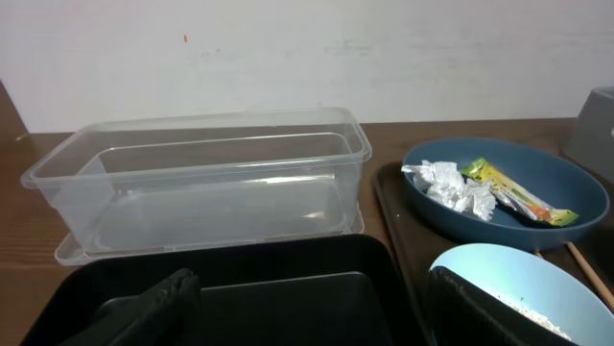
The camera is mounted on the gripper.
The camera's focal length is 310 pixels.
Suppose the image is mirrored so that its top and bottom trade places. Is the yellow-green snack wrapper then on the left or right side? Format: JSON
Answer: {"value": "right"}
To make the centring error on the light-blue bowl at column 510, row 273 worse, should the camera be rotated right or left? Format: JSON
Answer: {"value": "left"}
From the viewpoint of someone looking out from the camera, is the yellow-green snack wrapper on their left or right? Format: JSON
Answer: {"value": "right"}
